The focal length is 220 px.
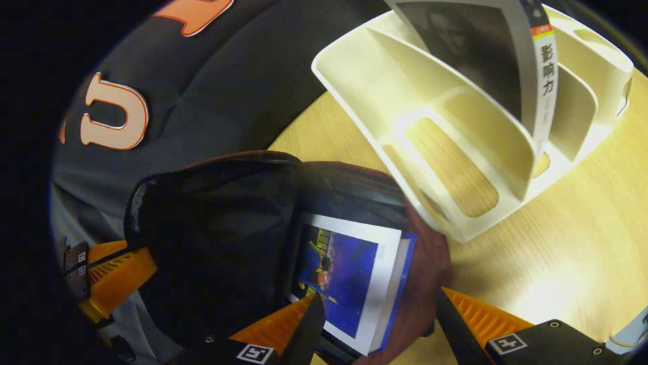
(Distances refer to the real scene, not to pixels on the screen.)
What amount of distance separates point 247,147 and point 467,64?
1.957ft

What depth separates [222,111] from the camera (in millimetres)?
473

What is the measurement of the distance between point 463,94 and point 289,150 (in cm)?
45.8

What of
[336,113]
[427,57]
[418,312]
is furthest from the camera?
[336,113]

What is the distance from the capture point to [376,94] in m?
0.26

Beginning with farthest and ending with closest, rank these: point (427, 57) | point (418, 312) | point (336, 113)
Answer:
point (336, 113) > point (418, 312) > point (427, 57)

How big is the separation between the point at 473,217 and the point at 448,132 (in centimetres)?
13.2

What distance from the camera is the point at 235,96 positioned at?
448 millimetres

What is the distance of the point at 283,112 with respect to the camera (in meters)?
0.56

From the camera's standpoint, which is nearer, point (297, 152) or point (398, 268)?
point (398, 268)

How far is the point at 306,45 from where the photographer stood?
0.39m

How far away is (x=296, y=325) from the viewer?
0.09 m

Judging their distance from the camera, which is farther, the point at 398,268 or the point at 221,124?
the point at 221,124

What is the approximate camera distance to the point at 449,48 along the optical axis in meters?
0.14

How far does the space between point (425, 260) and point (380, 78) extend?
0.25 meters

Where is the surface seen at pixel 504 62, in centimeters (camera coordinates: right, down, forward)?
(10.9, -9.8, 8.5)

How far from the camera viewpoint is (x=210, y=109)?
1.477 feet

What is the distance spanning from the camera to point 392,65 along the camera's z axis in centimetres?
23.3

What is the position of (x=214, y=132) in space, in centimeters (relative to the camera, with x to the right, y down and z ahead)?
(-29.7, -15.4, 52.0)

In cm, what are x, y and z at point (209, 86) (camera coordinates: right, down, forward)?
(-26.5, -24.4, 39.1)

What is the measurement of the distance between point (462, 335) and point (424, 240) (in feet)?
0.43

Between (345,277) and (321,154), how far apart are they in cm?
29.9
